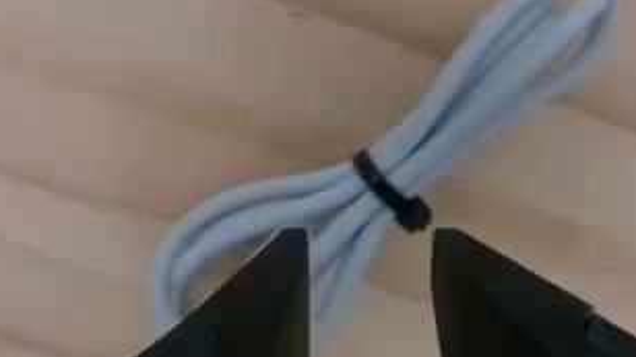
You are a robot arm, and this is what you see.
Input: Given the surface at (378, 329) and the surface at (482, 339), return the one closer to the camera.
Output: surface at (482, 339)
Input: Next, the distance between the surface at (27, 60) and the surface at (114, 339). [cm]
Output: 6.6
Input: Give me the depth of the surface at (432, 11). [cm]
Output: 14.1
